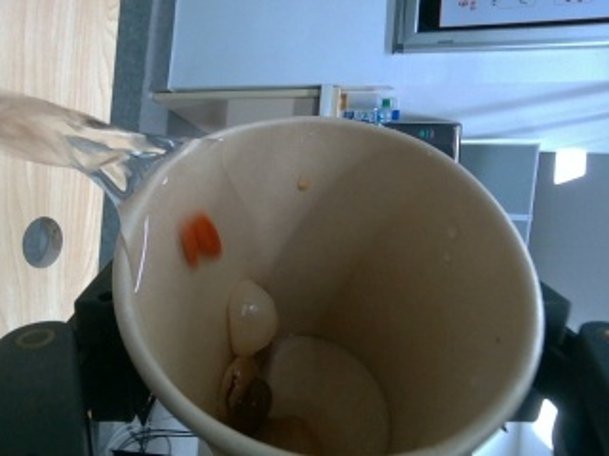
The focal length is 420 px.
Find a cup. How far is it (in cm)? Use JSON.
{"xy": [339, 285], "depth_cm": 12.9}
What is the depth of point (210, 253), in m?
0.10
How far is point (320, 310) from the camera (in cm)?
13.9
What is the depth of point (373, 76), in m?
1.40
